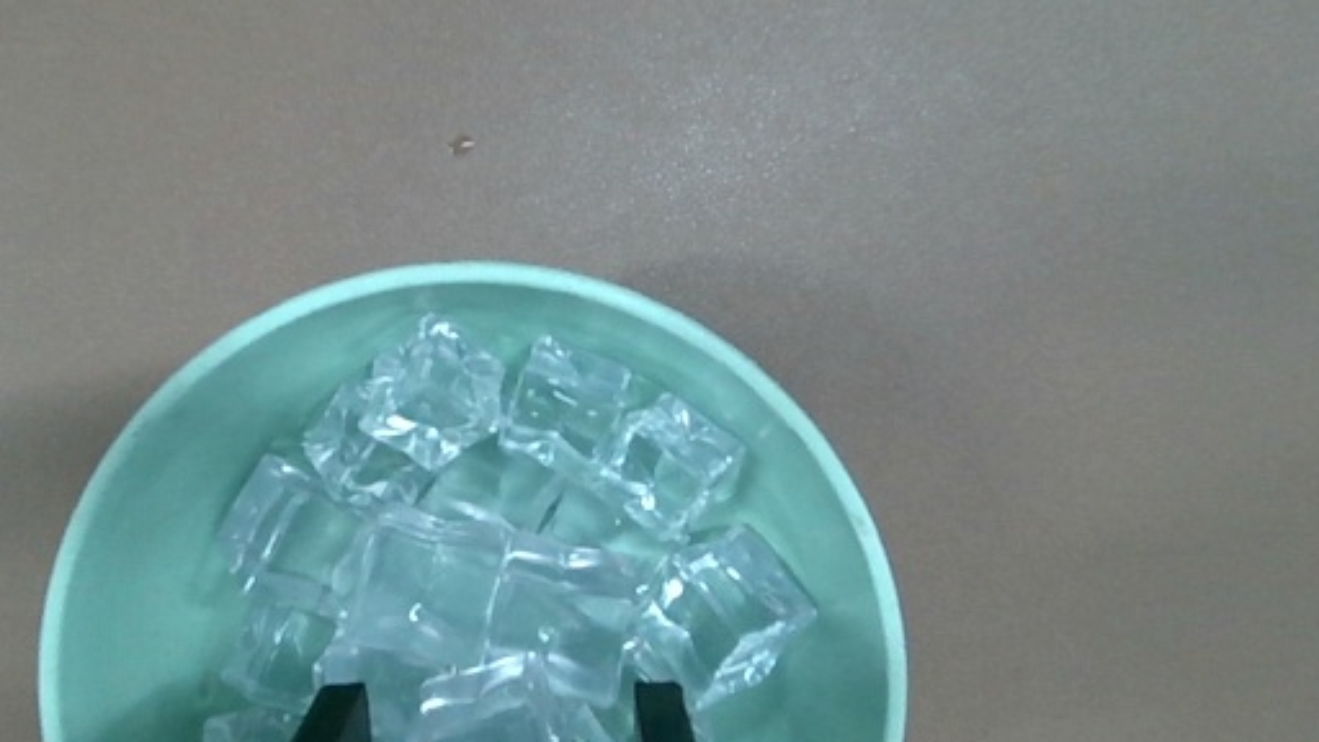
**What would you say the width of the ice cube at (671, 465) is? Report lengths in centimeters. Tell me briefly.**
From the image, the width of the ice cube at (671, 465) is estimated at 2.2 centimeters.

**How much distance separates the camera from the bowl at (137, 632)? Report lengths in centimeters. Tell me briefly.**
The distance between the lens and the bowl at (137, 632) is 17.0 centimeters.

